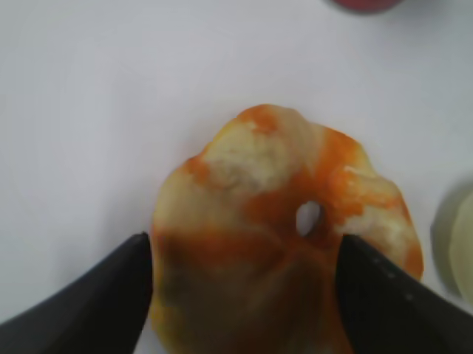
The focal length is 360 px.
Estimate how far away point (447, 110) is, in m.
0.15
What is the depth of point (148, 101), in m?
0.14
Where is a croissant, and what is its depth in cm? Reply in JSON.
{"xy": [281, 222], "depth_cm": 12.4}
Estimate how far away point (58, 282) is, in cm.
14.4
